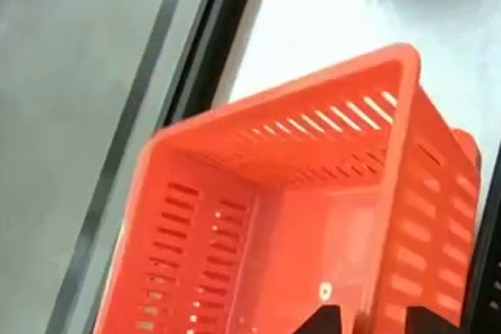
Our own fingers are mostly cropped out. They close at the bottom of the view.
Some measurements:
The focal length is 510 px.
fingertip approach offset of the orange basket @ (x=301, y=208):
136 millimetres
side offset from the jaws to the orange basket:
left 24 millimetres
